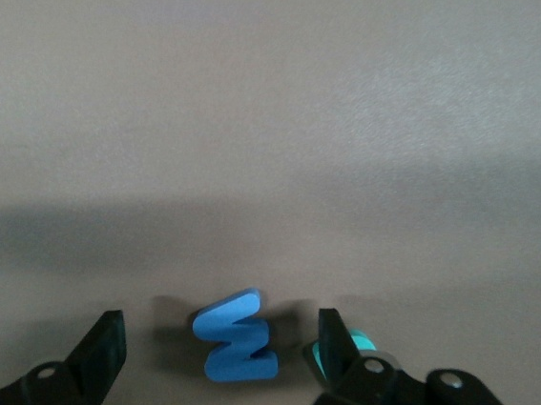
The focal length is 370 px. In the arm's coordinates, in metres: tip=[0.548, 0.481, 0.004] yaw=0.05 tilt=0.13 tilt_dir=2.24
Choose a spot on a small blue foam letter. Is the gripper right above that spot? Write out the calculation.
Small blue foam letter: pixel (240, 358)
Where the gripper would land: (222, 317)
Gap right in the image ~ 0.008 m
Gap up in the image ~ -0.018 m
Image right, in the arm's axes = (cos(yaw), sin(yaw)) = (cos(0.05), sin(0.05)) = (0.999, 0.050)
Image up, in the arm's axes = (-sin(yaw), cos(yaw)) = (-0.050, 0.999)
Move = gap right * image right + gap up * image up = 0.008 * (0.999, 0.050) + (-0.018) * (-0.050, 0.999) = (0.009, -0.018) m
Target = tip + move = (0.548, 0.481) + (0.009, -0.018) = (0.557, 0.463) m
Distance to move = sqrt(0.009**2 + (-0.018)**2) = 0.02012 m
Lined up (within 0.02 m)? 0.02012 >= 0.02, so no
